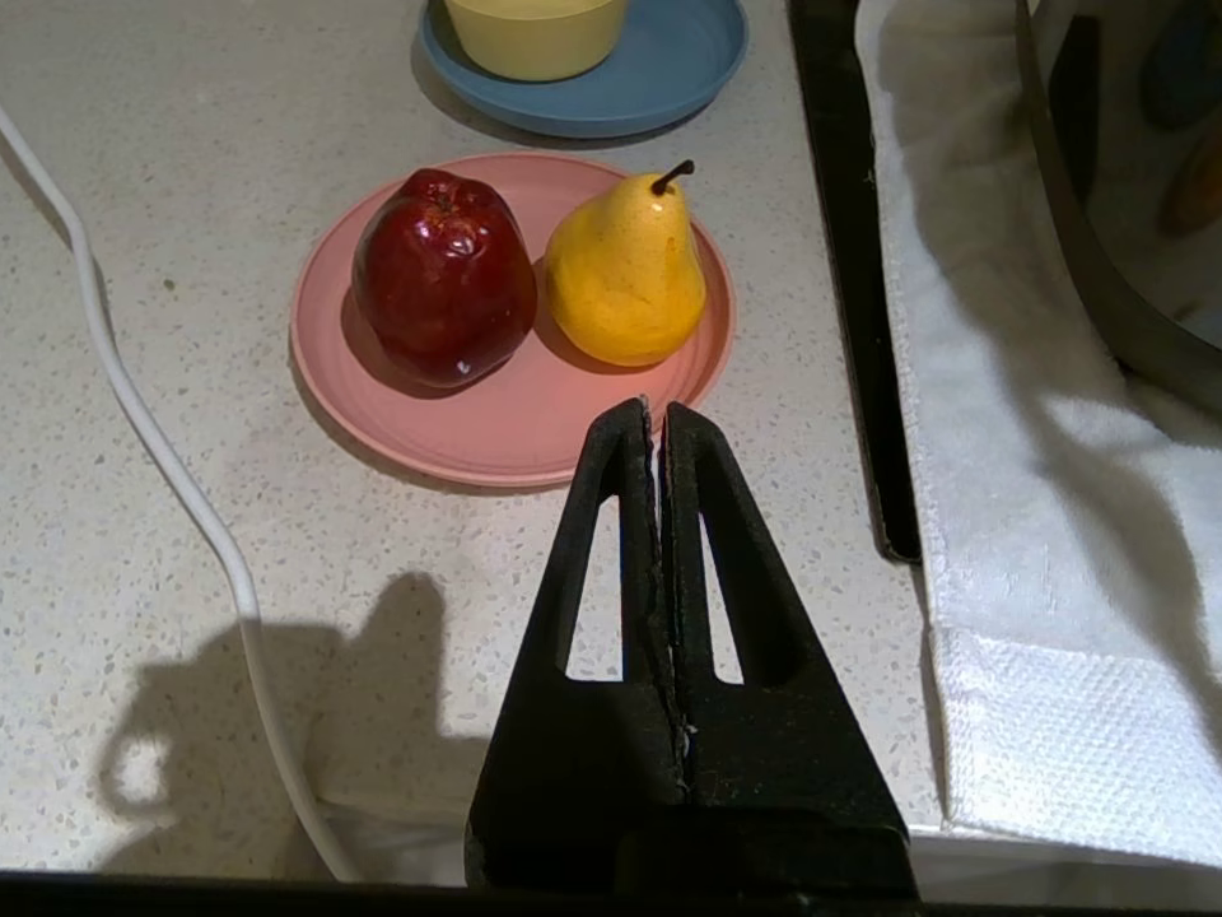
Q1. How wide should I open the fingers to get around the yellow pear? In cm, please.
A1. 6.5

Q2. Width across the red apple, please. In cm, please.
A2. 6.9

